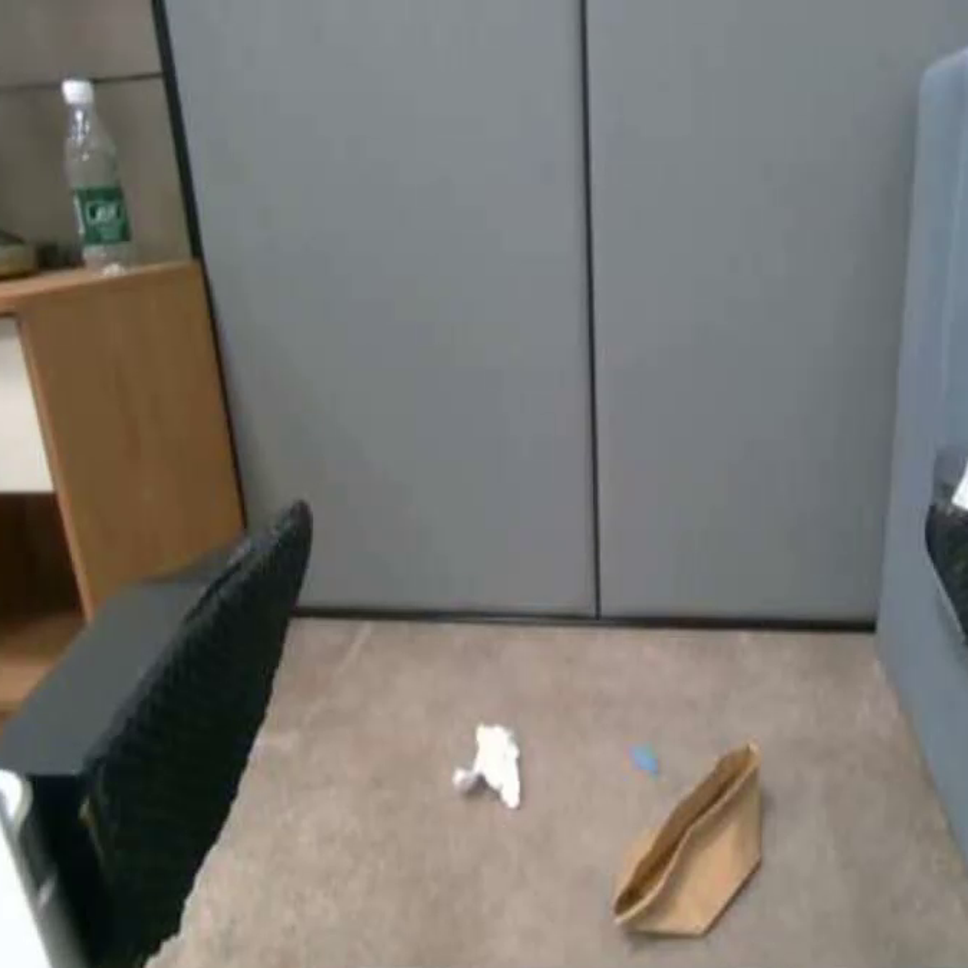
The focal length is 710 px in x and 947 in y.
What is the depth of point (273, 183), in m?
0.970
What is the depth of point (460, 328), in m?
1.000
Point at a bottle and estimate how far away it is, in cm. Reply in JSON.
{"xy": [92, 160], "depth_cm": 88.5}
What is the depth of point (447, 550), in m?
1.122
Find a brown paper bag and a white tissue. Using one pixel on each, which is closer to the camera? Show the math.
Brown paper bag: at (685, 871), depth ≈ 70.0 cm
White tissue: at (494, 766), depth ≈ 84.9 cm
Comparison: 70.0 < 84.9
Closer to the camera: brown paper bag
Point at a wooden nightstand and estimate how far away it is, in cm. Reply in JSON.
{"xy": [49, 457], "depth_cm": 76.4}
